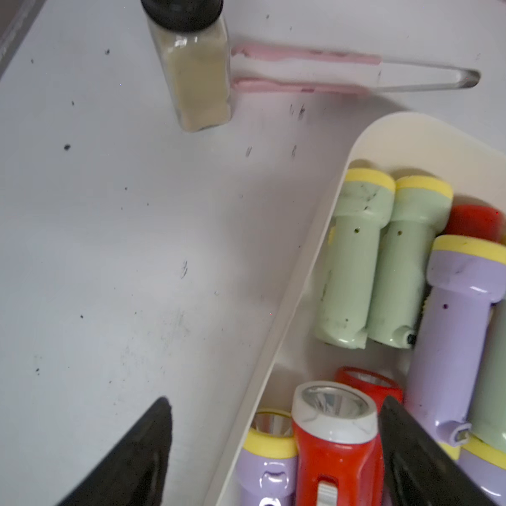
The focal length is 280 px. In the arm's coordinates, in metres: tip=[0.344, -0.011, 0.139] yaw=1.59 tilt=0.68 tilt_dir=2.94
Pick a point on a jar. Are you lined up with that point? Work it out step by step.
Jar: pixel (187, 23)
Spot straight below the gripper: (245, 350)
Offset right in the image ~ -0.041 m
Offset up in the image ~ 0.170 m
Image right, in the arm's axes = (cos(yaw), sin(yaw)) = (cos(1.59), sin(1.59)) = (-0.019, 1.000)
Image up, in the arm's axes = (-sin(yaw), cos(yaw)) = (-1.000, -0.019)
Move = offset right * image right + offset up * image up = -0.041 * (-0.019, 1.000) + 0.170 * (-1.000, -0.019) = (-0.169, -0.044) m
New position = tip + move = (0.344, -0.011) + (-0.169, -0.044) = (0.175, -0.055) m
Distance to move = sqrt((-0.169)**2 + (-0.044)**2) = 0.175 m
Lined up (within 0.02 m)? 0.175 >= 0.02, so no
